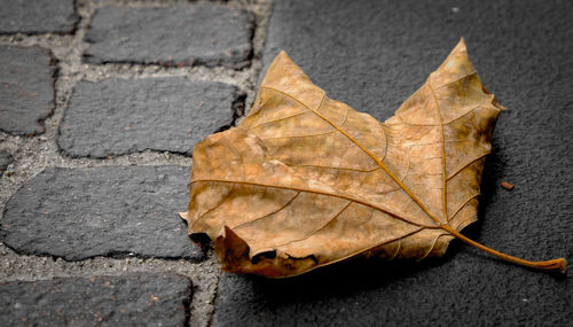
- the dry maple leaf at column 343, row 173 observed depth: 15 in
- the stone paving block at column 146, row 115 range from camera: 19 in
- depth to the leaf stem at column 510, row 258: 15 in
